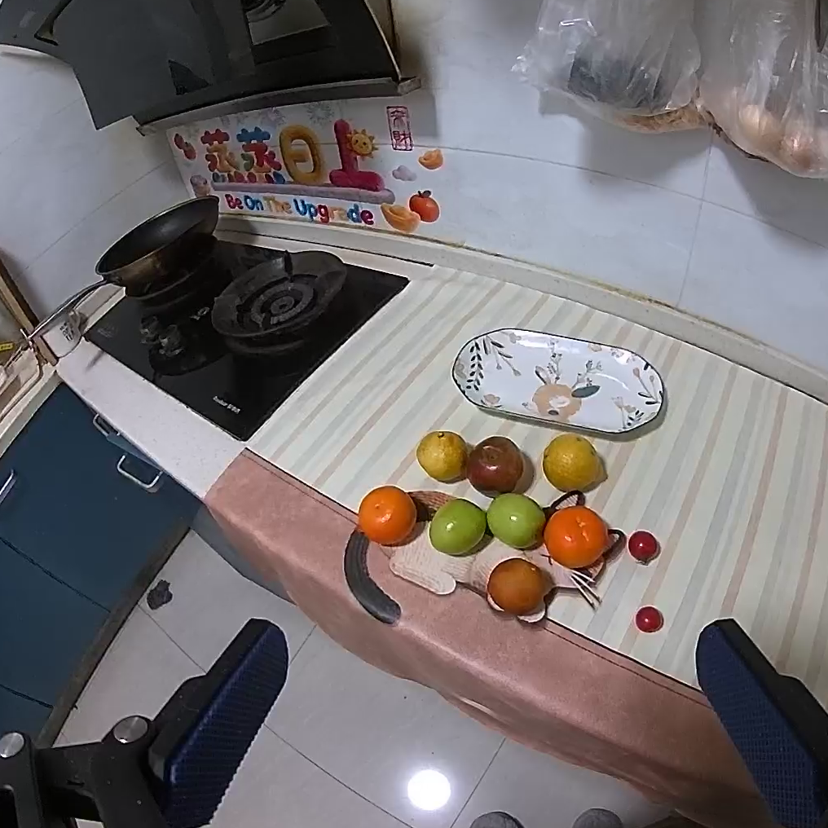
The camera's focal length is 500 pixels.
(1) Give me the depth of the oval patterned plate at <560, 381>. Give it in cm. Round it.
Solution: About 66 cm.
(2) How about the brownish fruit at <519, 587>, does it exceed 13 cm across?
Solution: Nope
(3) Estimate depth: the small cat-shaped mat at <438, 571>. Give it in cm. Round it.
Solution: It's about 52 cm away.
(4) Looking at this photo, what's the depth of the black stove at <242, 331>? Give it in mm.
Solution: Its depth is about 733 mm.
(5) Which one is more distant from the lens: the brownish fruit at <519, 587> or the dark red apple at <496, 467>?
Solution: The dark red apple lies farther out.
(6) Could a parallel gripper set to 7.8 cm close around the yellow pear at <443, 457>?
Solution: Yep
